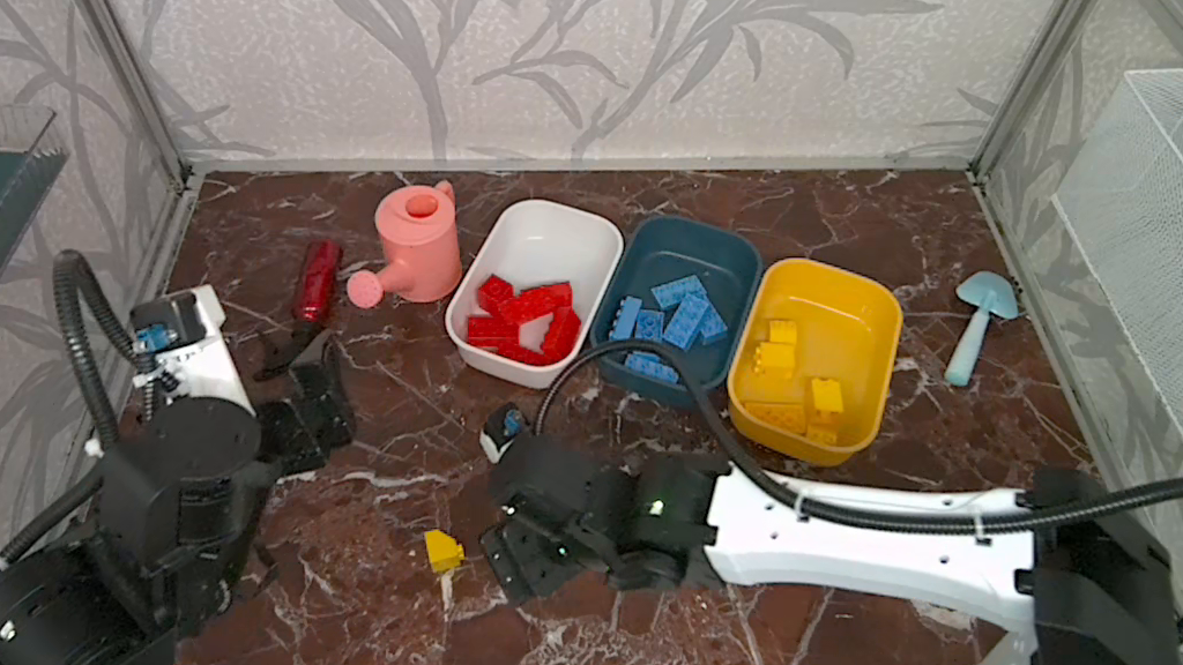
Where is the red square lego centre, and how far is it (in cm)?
(495, 294), 104.0 cm
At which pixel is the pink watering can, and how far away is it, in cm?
(417, 223), 101.2 cm
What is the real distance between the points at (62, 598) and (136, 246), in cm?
85.4
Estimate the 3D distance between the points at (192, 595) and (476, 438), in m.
0.514
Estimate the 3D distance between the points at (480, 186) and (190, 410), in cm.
79.1
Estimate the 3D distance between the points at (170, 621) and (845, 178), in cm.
105.3
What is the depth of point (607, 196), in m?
1.199
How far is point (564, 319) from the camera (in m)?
1.031
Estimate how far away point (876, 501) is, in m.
0.496
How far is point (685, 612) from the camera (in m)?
0.839
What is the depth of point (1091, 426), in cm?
102.0
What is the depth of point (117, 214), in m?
1.130
